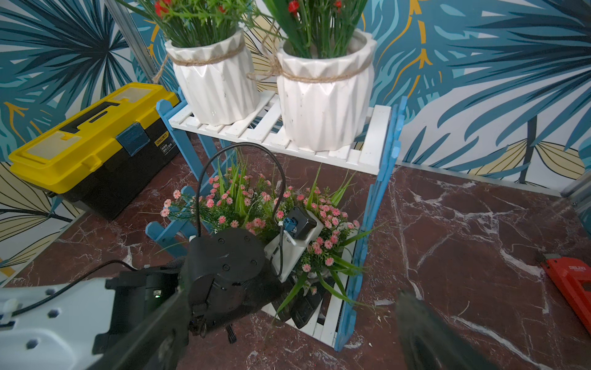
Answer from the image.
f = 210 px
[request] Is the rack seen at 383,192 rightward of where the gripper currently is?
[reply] Yep.
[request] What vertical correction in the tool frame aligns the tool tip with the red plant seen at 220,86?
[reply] Up by 0.075 metres.
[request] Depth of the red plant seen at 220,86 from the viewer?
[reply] 0.225 metres.
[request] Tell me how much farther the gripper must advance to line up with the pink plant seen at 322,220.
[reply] 0.167 metres.
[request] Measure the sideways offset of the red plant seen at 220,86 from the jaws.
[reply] Left by 0.078 metres.
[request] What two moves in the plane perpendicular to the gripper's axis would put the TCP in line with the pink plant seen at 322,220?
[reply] Right by 0.040 metres, down by 0.080 metres.
